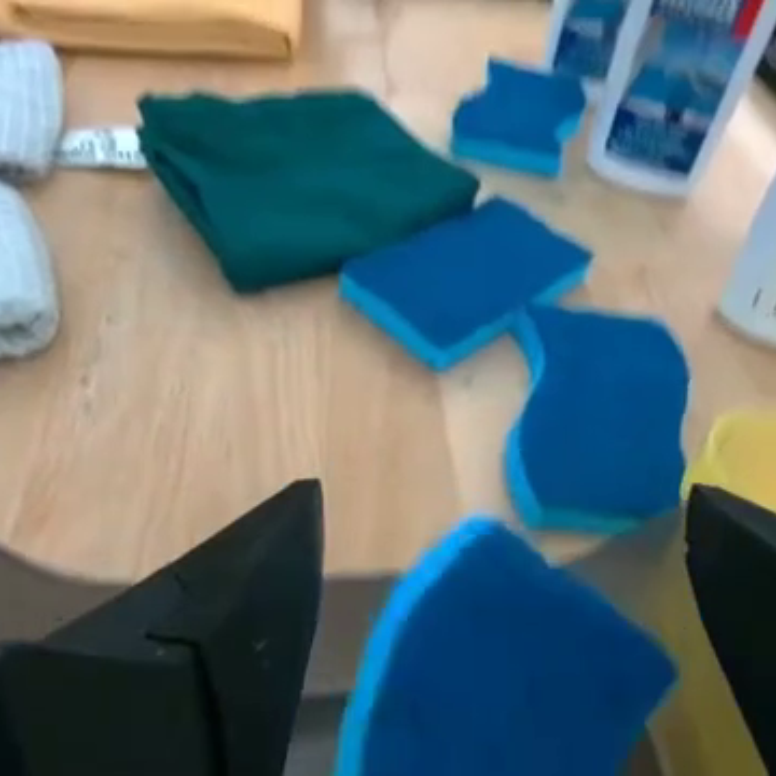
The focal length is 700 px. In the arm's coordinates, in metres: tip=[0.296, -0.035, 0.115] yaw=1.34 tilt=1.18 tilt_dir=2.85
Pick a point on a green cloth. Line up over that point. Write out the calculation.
Green cloth: at (302, 177)
Spot straight below the gripper: (429, 770)
Gap right in the picture ≈ -0.067 m
Gap up in the picture ≈ 0.239 m
Picture right, in the arm's axes = (cos(yaw), sin(yaw)) = (cos(1.34), sin(1.34)) = (0.229, 0.973)
Picture up, in the arm's axes = (-sin(yaw), cos(yaw)) = (-0.973, 0.229)
Move = gap right * picture right + gap up * picture up = -0.067 * (0.229, 0.973) + 0.239 * (-0.973, 0.229) = (-0.248, -0.010) m
Goal = tip + move = (0.296, -0.035) + (-0.248, -0.010) = (0.048, -0.045) m
Distance to move = sqrt((-0.248)^2 + (-0.010)^2) = 0.248 m
Lined up before the move (within 0.02 m)? 0.248 >= 0.02, so no
